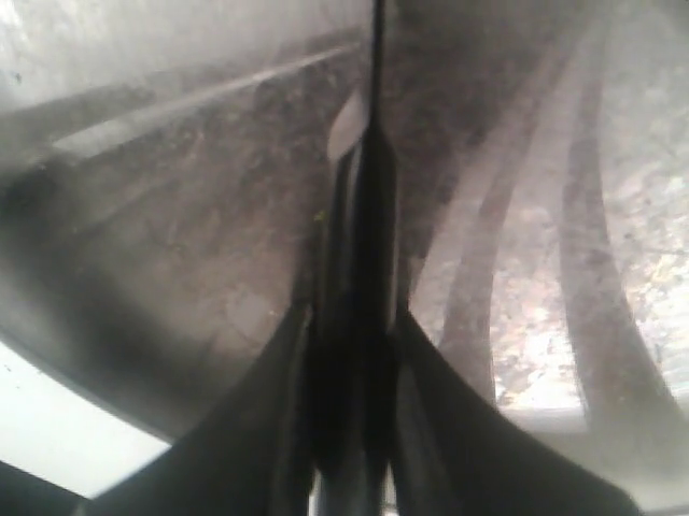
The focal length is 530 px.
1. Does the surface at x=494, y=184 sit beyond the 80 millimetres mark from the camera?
Yes
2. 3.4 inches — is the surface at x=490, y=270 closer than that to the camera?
No
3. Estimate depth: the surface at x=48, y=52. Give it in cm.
10
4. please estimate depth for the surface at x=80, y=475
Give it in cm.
16
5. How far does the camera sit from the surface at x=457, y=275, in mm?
120
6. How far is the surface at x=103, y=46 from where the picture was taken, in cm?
10
